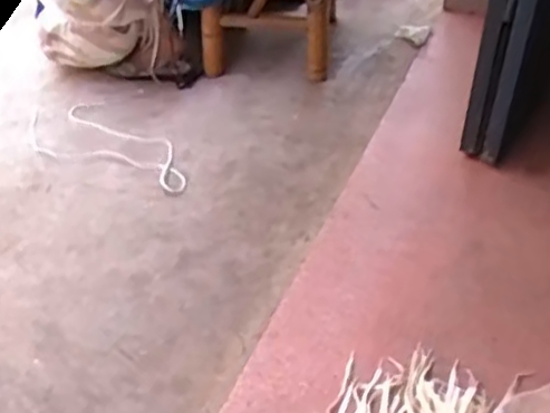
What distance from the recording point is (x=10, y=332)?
1.22 m

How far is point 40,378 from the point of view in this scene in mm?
1136

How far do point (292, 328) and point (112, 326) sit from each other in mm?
296

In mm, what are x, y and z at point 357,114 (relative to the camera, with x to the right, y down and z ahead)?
(188, -209, 1683)

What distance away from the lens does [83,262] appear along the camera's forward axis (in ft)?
4.37

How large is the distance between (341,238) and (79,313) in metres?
0.48

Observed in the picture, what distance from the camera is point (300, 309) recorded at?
122.5cm

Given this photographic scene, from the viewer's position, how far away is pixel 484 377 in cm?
112.1

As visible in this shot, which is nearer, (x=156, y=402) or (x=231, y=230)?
(x=156, y=402)

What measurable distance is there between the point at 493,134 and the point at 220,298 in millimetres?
620

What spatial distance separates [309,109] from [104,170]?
1.547 feet

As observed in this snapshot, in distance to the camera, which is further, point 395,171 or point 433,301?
point 395,171

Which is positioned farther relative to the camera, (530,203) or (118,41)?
(118,41)

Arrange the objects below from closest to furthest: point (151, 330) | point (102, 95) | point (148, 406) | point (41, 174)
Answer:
point (148, 406) → point (151, 330) → point (41, 174) → point (102, 95)

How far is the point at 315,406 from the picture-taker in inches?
42.12

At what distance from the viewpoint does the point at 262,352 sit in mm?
1148

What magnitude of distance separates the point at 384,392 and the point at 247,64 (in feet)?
3.73

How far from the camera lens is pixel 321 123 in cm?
165.9

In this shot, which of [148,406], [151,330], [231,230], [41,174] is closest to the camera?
[148,406]

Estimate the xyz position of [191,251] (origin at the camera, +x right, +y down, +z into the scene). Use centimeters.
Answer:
(-15.2, 8.2, 136.1)

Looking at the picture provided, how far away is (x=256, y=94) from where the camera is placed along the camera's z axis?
71.77 inches

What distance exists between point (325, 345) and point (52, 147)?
82.2cm

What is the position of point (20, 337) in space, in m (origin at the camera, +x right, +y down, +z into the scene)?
(-0.406, 0.209, 1.206)
